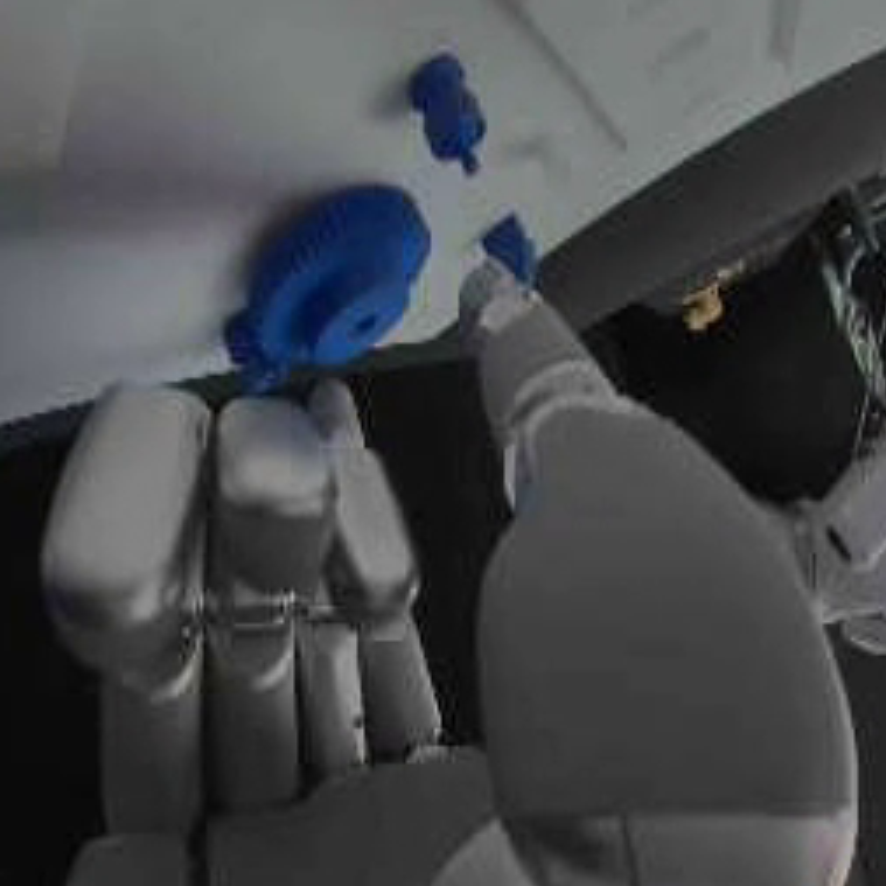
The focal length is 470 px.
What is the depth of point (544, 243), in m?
0.23
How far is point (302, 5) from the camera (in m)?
0.06
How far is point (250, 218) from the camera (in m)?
0.11
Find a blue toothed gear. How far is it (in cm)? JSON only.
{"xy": [334, 281], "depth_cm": 13.0}
